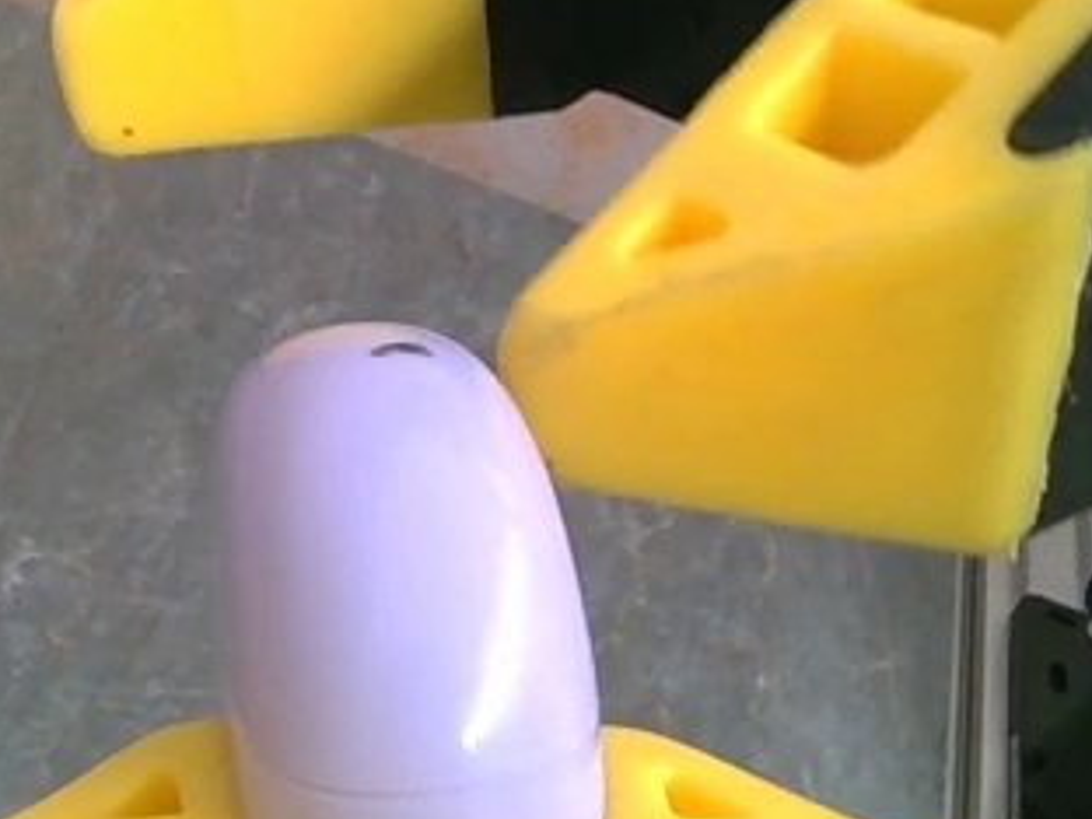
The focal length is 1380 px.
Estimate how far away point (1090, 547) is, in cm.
61.3
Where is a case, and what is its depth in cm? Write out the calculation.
Position in the image: (397, 691)
Endpoints: (234, 733), (595, 691)
Size in pixels = sqrt((595 - 234)^2 + (733 - 691)^2) = 363 px
True size ≈ 1.9 cm
Depth = focal length * true size / size in pixels = 1380 * 1.9 / 363 = 7.2 cm
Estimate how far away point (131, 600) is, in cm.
48.0
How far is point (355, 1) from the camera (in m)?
0.157
